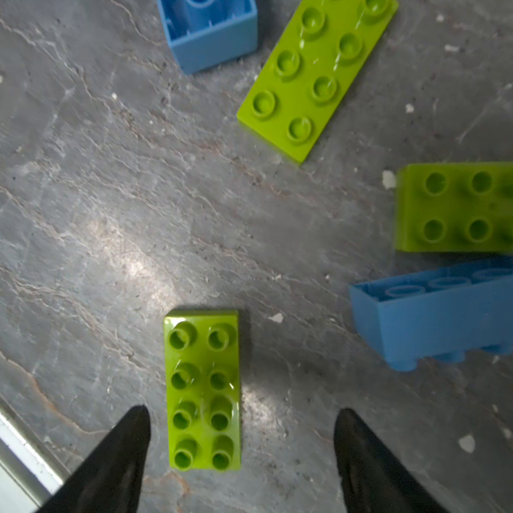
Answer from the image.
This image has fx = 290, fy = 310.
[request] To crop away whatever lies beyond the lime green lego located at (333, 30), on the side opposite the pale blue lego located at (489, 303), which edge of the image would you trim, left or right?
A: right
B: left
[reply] B
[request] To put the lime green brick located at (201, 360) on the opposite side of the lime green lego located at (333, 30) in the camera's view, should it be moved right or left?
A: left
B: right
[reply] B
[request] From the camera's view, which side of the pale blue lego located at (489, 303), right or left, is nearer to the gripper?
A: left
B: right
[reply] A
